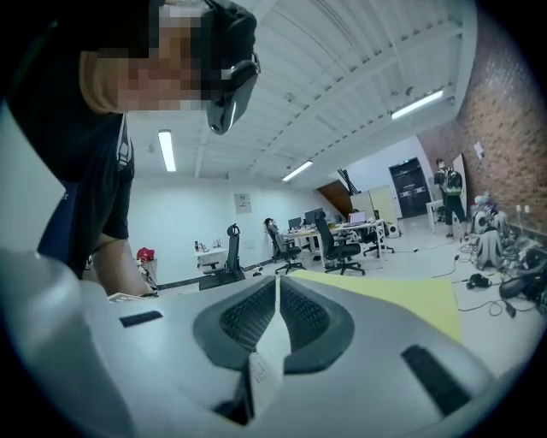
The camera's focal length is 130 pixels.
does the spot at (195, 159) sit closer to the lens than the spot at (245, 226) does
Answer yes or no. yes
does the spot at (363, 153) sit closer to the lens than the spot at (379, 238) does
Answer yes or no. no
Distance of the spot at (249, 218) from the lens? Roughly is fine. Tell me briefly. Roughly 3.7 metres from the viewpoint.
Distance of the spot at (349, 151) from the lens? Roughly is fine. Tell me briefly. It's about 3.3 metres away.
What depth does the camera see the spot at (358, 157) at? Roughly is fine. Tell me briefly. 3.3 metres.
